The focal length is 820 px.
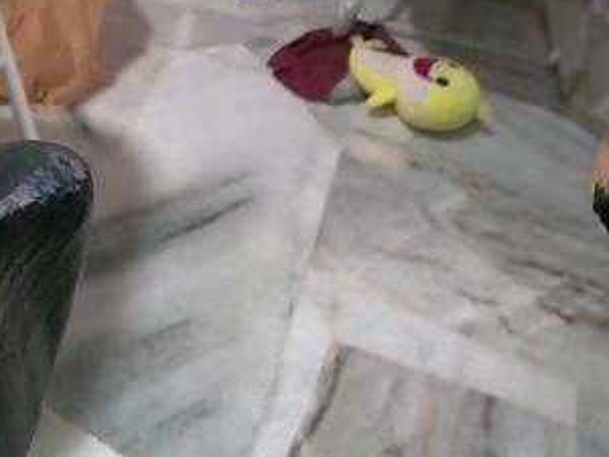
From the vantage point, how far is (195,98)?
1233 mm

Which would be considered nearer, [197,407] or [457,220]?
[197,407]

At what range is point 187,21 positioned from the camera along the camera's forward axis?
135.4 centimetres

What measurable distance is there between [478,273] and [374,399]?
0.854ft

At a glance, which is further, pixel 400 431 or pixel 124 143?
pixel 124 143

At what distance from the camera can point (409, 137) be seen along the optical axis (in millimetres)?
1291

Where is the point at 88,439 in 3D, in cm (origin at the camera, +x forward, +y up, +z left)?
(87.2, -21.6, 22.4)

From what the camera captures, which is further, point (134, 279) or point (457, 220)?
point (457, 220)

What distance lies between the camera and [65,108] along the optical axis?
1.159 metres

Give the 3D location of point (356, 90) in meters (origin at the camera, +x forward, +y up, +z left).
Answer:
(1.333, 0.227, -0.085)

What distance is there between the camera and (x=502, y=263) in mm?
1160

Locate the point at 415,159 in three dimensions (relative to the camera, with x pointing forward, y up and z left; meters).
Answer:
(1.258, 0.107, -0.169)

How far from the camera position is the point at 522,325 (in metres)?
1.098

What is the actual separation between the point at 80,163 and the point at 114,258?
3.077 ft

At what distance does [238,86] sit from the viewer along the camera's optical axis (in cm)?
127.6

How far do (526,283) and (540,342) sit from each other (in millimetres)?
94

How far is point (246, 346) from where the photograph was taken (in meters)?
0.981

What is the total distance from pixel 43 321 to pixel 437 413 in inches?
36.92

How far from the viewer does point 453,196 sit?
1.225 meters

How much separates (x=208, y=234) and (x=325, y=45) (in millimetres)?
475

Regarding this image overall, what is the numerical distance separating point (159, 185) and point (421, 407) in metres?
0.439
